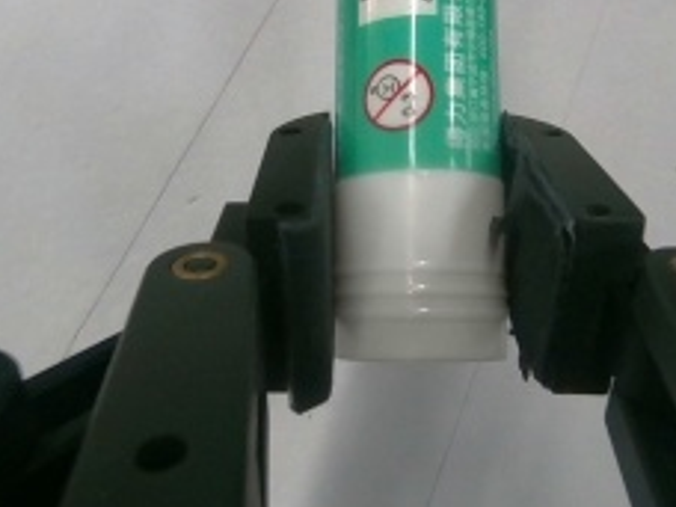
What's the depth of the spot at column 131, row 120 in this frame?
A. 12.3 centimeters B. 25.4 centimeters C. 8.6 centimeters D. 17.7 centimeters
D. 17.7 centimeters
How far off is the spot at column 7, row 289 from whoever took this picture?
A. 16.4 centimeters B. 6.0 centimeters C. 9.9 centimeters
A. 16.4 centimeters
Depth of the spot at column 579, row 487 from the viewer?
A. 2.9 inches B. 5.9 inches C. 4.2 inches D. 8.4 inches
B. 5.9 inches
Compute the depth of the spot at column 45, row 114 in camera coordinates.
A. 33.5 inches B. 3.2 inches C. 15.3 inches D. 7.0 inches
D. 7.0 inches
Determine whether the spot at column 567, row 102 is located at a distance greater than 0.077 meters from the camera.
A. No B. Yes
B. Yes
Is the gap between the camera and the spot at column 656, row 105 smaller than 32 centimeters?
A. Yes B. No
A. Yes
